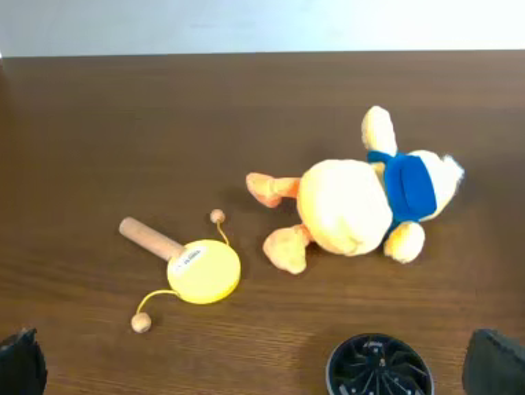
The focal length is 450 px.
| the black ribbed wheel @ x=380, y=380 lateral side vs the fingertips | right |
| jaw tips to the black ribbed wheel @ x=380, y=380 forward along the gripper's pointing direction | 3.4 in |
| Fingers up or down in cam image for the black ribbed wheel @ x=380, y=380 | down |
